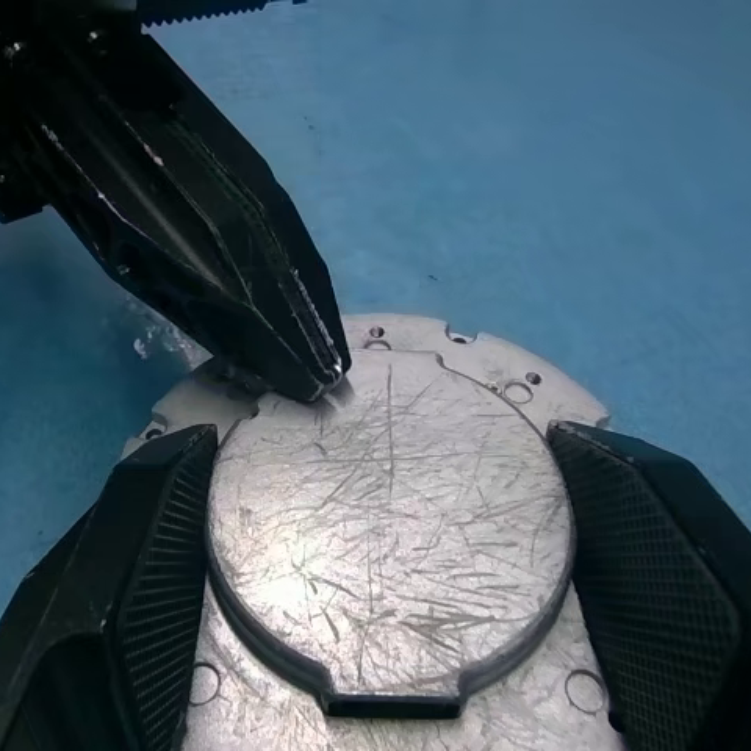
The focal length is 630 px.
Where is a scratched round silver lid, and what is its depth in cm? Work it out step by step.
Position in the image: (391, 515)
Edges: (210, 524), (569, 528)
Apparent size = sqrt((569 - 210)^2 + (528 - 524)^2) = 359 px
True size: about 5.1 cm
Depth = focal length * true size / apparent size = 630 * 5.1 / 359 = 8.9 cm
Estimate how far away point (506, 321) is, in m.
0.20
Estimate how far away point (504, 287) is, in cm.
20.5
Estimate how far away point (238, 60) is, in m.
0.29
